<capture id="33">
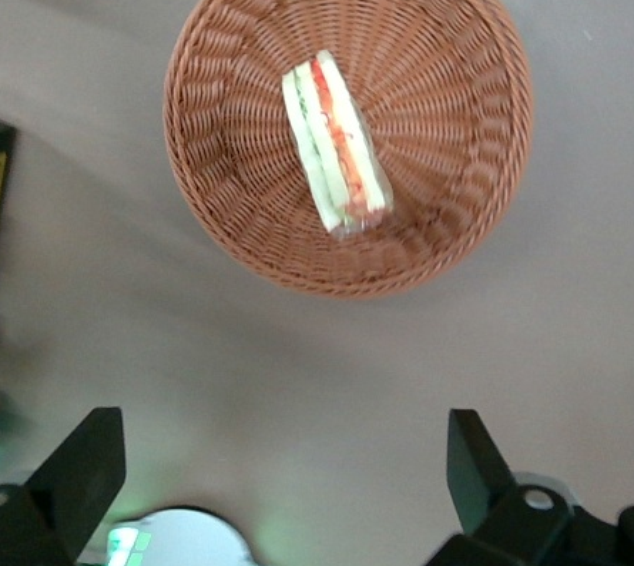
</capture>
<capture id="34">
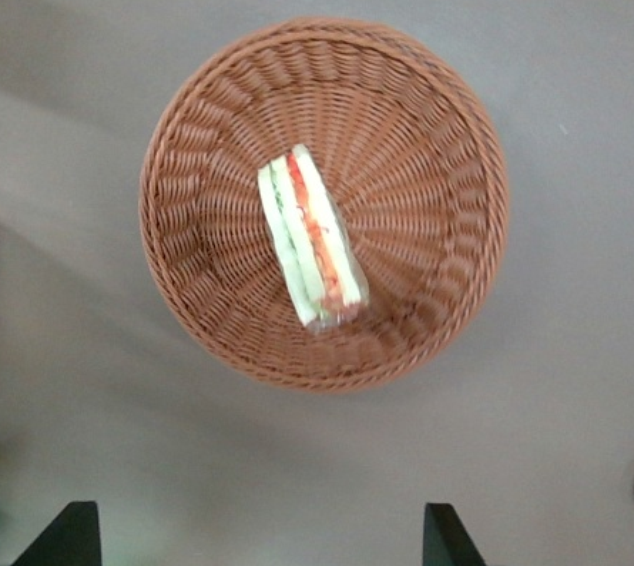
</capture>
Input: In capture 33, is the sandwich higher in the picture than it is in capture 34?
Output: Yes.
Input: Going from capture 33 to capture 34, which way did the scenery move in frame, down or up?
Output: Down.
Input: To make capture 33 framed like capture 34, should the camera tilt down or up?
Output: Up.
